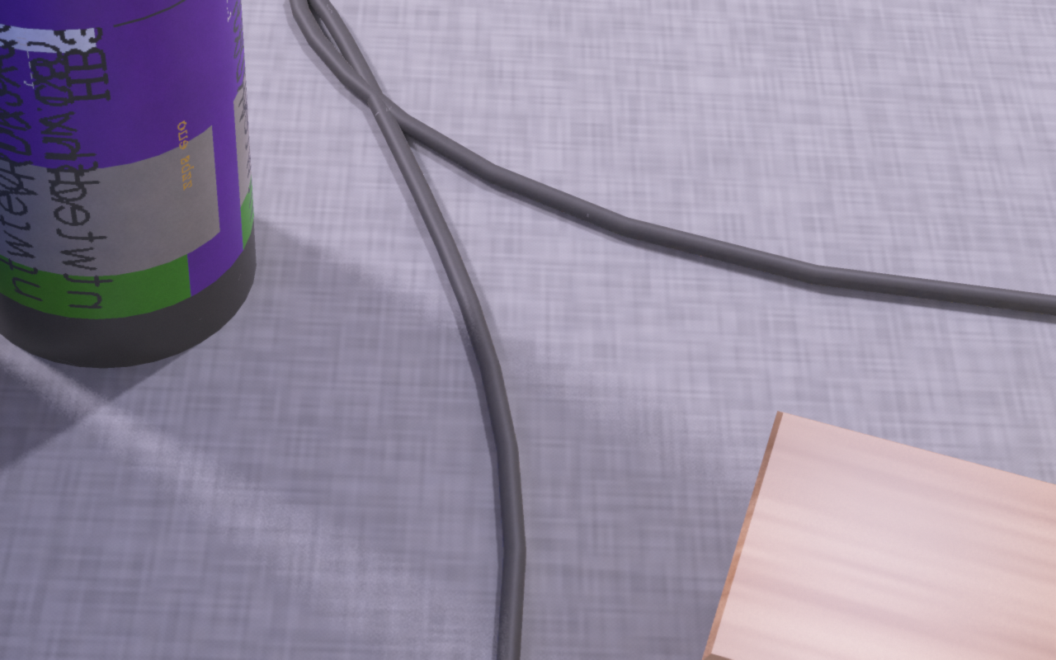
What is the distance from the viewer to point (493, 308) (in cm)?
44.0

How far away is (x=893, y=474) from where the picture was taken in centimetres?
34.1

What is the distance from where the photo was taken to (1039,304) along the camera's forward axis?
1.459ft

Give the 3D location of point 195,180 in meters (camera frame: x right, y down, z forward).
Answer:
(-0.065, -0.029, 0.396)

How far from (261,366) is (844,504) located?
141 millimetres

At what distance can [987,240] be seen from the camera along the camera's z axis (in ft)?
1.520

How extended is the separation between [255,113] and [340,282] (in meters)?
0.060

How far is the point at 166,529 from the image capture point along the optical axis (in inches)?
15.50

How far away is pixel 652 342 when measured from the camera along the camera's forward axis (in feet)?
1.428

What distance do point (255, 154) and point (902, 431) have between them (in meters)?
0.162

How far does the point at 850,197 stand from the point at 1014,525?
0.491ft

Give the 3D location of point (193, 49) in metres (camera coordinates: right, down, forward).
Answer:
(-0.062, -0.052, 0.375)

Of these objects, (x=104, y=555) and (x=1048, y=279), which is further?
(x=1048, y=279)

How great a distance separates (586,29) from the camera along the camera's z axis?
50.9cm

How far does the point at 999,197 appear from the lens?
47.4 centimetres

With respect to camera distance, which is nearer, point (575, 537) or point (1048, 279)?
point (575, 537)

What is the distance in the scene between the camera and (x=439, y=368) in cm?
42.7

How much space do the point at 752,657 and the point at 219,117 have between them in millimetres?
154

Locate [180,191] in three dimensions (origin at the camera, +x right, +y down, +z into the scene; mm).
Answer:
(-68, -27, 395)

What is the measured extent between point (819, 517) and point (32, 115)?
0.161 meters
